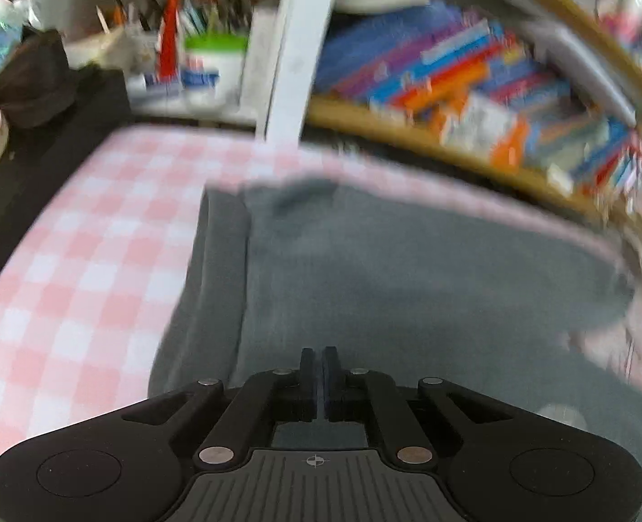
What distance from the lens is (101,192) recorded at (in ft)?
0.810

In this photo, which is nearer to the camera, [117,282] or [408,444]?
[408,444]

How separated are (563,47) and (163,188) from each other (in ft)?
1.594

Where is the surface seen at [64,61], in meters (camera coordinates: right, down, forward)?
(-0.239, -0.192, 0.211)

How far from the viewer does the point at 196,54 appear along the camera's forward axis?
334 mm

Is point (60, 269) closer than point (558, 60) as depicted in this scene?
Yes

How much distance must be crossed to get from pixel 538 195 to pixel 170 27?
0.583 meters

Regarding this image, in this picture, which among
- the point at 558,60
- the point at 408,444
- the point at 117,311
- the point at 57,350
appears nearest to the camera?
the point at 408,444

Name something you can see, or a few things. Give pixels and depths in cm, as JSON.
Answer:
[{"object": "wooden bookshelf", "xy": [429, 138], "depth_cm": 40.8}, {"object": "pen pot", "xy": [214, 59], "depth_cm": 34.1}]

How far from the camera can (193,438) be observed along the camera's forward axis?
0.225 ft

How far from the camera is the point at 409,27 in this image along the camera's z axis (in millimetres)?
344

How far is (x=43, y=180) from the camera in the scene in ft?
0.693

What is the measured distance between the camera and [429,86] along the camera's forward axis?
400mm

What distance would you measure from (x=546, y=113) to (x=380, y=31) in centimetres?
29.4

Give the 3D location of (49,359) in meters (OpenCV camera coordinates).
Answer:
(-0.156, 0.054, 0.143)

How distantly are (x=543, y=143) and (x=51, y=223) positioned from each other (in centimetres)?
65.0

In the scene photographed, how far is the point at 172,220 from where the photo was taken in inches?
9.61

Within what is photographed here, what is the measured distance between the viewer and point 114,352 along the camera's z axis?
0.162 m
